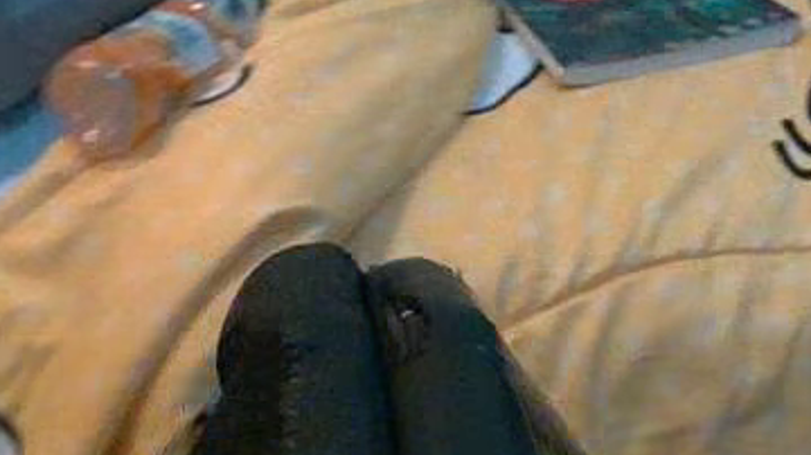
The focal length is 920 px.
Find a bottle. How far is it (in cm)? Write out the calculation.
Pixel: (127, 82)
Opposite edges: (136, 19), (190, 99)
Size in the image = sqrt((190 - 136)^2 + (99 - 19)^2) = 97 px
Physical size: about 5.2 cm
Depth = focal length * physical size / size in the image = 920 * 5.2 / 97 = 49.3 cm
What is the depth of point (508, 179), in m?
0.466
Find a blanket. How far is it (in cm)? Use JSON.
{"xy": [737, 257], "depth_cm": 42.5}
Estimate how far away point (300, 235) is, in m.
0.411
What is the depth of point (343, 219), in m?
0.427
